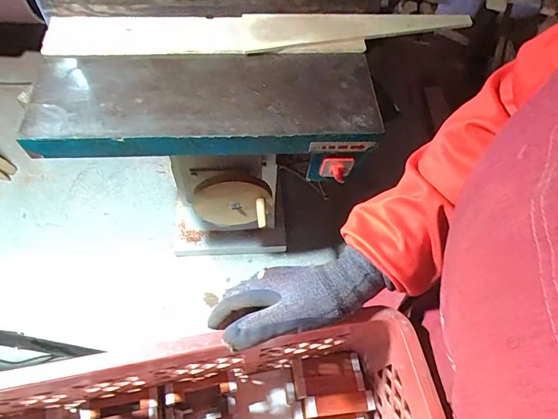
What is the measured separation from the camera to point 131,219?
149.5 cm

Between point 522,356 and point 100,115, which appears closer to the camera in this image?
point 522,356

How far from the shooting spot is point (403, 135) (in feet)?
6.554

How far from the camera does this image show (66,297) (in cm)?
137.7

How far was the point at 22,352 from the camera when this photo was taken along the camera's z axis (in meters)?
0.973

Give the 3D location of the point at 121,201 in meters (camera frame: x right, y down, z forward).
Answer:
(-0.598, -0.031, 1.516)

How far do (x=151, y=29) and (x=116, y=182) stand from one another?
82.3 centimetres

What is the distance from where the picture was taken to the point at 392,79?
5.911 ft

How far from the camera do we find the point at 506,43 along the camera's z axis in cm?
159.2

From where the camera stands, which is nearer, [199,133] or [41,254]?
[199,133]

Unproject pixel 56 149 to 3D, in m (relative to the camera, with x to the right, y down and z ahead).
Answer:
(-0.384, -0.103, 0.689)

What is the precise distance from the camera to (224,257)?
140.1 centimetres

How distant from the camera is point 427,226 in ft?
1.150

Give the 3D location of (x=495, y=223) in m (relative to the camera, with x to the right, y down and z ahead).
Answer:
(0.117, 0.008, 0.216)

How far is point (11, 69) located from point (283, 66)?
1544 millimetres

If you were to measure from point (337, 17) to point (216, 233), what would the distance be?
0.825 meters

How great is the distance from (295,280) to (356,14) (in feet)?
2.349

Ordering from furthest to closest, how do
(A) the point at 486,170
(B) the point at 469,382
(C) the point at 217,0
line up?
(C) the point at 217,0 → (A) the point at 486,170 → (B) the point at 469,382

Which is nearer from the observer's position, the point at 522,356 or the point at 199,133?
the point at 522,356

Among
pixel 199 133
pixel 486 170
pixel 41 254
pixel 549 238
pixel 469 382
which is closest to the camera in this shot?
pixel 549 238

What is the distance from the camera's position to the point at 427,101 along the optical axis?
6.553 feet

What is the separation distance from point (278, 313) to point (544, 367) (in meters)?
0.210

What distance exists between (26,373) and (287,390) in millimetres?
820
